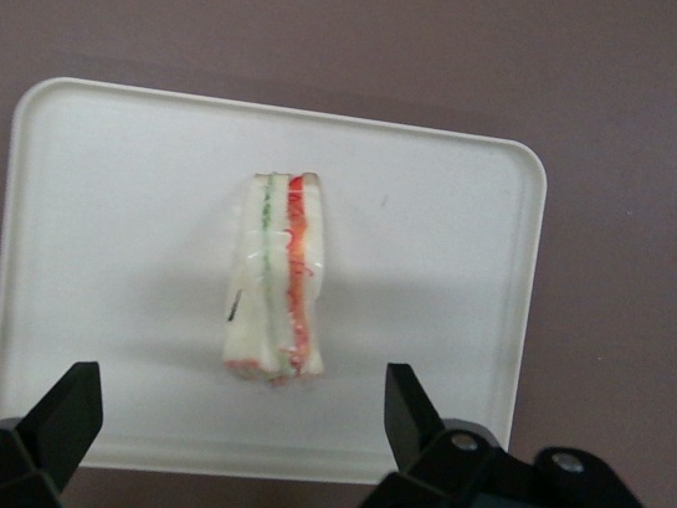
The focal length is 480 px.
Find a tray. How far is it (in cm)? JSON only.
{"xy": [106, 235], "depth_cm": 33.3}
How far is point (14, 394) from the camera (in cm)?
33.2
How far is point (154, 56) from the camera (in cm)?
33.2
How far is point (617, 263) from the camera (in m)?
0.370
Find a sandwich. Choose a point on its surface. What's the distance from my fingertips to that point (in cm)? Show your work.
Where the fingertips would meet: pixel (247, 370), depth ≈ 16.3 cm
Sandwich: pixel (277, 280), depth ≈ 30.0 cm
Forward = object depth - fingertip depth = 30.0 - 16.3 = 13.7 cm
Right of the fingertips ≈ 0.9 cm
Down from the fingertips ≈ -1.3 cm
Total distance = √(forward² + right² + down²) = √(13.7² + 0.9² + (-1.3)²) = 13.8 cm
